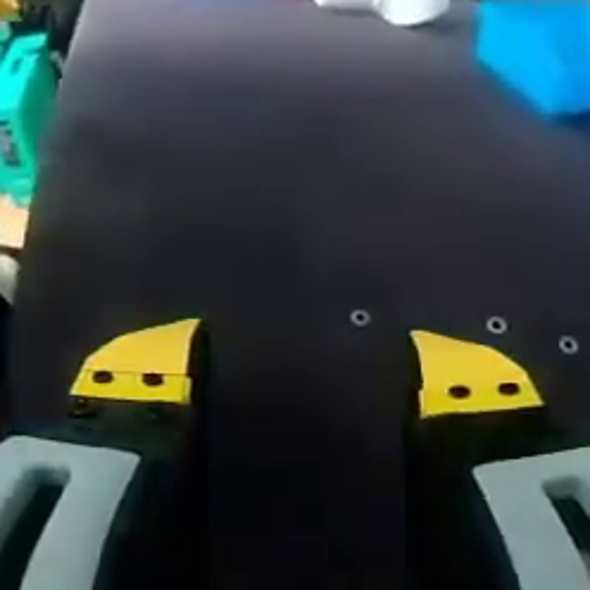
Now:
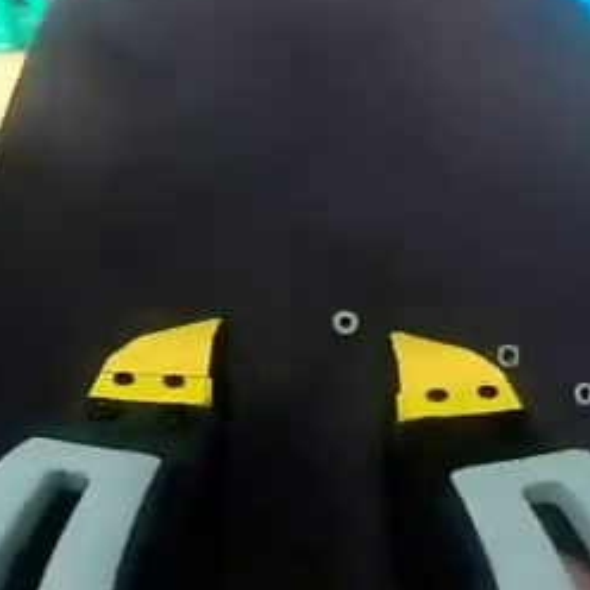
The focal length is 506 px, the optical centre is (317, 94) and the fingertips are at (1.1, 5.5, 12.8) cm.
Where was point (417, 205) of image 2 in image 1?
[393, 231]
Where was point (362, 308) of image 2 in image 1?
[368, 306]
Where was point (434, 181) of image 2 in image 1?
[402, 214]
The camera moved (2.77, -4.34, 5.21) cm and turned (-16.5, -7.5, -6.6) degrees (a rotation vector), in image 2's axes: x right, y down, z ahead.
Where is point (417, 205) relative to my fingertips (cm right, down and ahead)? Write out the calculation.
In image 1: (393, 231)
Lens distortion: small
With the camera's turn undone = (393, 231) rotated by (16.5, 7.5, 6.6) degrees = (451, 95)
Disparity in y = 95 - 205 = -110 px
Pixels from centre = 95 - 94 = 1 px
Depth = (focal length * move down - pixels from centre * move ahead) / disparity = (506 * (-4.34) - 1 * 5.21) / (-110) = (-2196.04 - 5.21) / (-110) = -2201.25 / (-110) = 20.0 cm
Right of the camera: about 4.1 cm
Down from the camera: about 4.6 cm
From the fingertips = (right, down, depth) - fingertips = (4.1, 4.6, 20.0) - (1.1, 5.5, 12.8) = (3.0, -0.9, 7.2) cm
If I closed now, would that point be between the fingertips? no
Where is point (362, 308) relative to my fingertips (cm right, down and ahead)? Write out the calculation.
In image 1: (368, 306)
Lens distortion: noticeable, but triangulation still works here
With the camera's turn undone = (368, 306) rotated by (16.5, 7.5, 6.6) degrees = (415, 159)
Disparity in y = 159 - 308 = -149 px
Pixels from centre = 159 - 94 = 65 px
Depth = (focal length * move down - pixels from centre * move ahead) / disparity = (506 * (-4.34) - 65 * 5.21) / (-149) = (-2196.04 - 338.65) / (-149) = -2534.69 / (-149) = 17.0 cm
Right of the camera: about 1.6 cm
Down from the camera: about 7.7 cm
From the fingertips = (right, down, depth) - fingertips = (1.6, 7.7, 17.0) - (1.1, 5.5, 12.8) = (0.5, 2.2, 4.2) cm
If I closed now, would that point be between the fingertips? no
